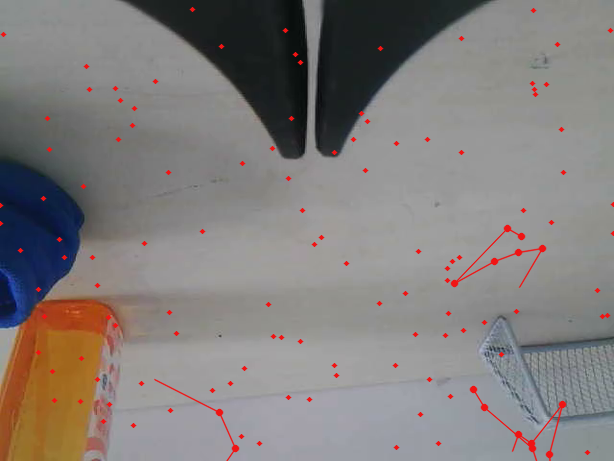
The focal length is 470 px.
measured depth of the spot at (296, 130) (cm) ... 10.1
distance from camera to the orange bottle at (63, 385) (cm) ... 38.8
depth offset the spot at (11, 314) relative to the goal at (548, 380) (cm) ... -27.3
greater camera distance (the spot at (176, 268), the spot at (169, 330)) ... spot at (169, 330)
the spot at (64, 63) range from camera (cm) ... 26.1
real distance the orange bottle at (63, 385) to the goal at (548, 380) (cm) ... 52.9
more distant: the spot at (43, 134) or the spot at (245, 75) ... spot at (43, 134)
